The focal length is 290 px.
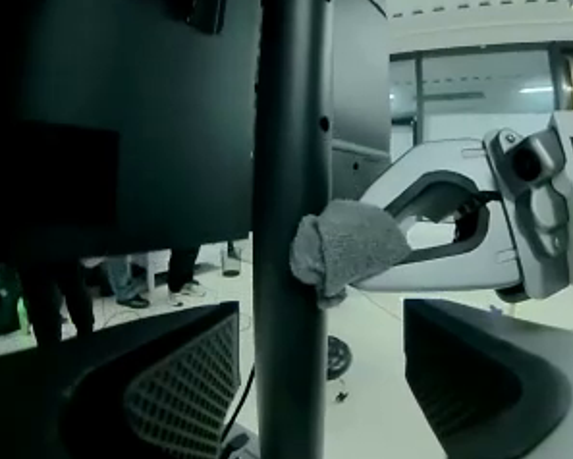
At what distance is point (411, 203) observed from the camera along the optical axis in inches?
6.87

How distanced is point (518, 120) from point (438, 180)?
3.669 m

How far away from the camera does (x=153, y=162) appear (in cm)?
19.3

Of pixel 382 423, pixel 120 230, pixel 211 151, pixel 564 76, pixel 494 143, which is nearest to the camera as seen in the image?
pixel 494 143

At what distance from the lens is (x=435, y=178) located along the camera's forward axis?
0.157 m

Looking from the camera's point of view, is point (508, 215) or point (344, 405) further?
point (344, 405)

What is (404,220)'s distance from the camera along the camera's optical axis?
189 mm

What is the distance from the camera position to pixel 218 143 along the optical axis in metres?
0.230

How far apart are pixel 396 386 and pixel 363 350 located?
1.283ft

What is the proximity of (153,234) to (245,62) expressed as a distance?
0.165 m

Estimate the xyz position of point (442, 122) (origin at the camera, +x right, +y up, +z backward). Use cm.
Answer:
(189.0, 124.6, -303.8)

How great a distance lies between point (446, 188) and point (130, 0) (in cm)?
25.0

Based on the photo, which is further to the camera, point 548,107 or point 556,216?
point 548,107

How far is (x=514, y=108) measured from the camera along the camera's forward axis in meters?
2.547

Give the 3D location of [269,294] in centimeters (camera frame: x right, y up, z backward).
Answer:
(-0.9, -3.1, -14.5)

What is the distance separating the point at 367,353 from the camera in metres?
1.745

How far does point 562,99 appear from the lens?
218.2 cm

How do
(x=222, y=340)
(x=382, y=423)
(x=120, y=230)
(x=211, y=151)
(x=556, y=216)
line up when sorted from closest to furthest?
(x=222, y=340) → (x=556, y=216) → (x=120, y=230) → (x=211, y=151) → (x=382, y=423)

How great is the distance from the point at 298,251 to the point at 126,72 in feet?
0.529

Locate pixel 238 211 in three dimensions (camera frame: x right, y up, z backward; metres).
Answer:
(-0.042, 0.015, -0.254)

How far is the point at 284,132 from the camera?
15.6 cm

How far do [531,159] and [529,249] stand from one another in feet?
0.169
